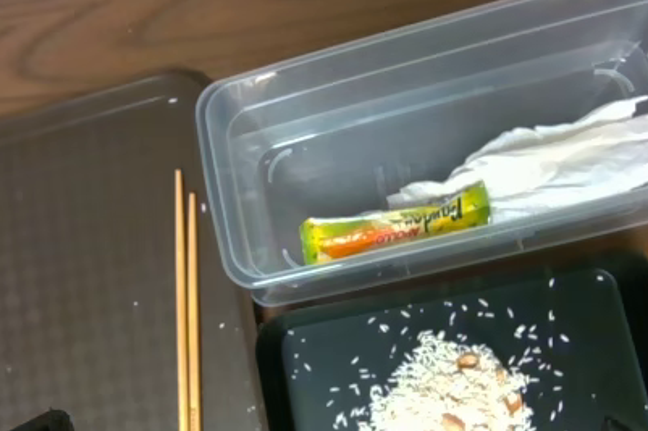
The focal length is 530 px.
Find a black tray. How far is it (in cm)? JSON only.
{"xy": [299, 352], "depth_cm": 39.2}
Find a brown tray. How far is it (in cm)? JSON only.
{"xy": [28, 304], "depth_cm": 42.8}
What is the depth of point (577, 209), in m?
0.34
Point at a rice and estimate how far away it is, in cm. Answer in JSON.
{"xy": [445, 425], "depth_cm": 36.9}
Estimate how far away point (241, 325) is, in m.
0.40
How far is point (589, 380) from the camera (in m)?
0.36
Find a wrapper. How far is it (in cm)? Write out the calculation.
Position in the image: (393, 228)
Edge pixels: (302, 244), (488, 203)
Size in the image = √((488 - 302)² + (244 - 203)²) = 190 px
True size ≈ 13.2 cm
Distance from the camera = focal length · true size / size in the image = 530 · 13.2 / 190 = 36.8 cm
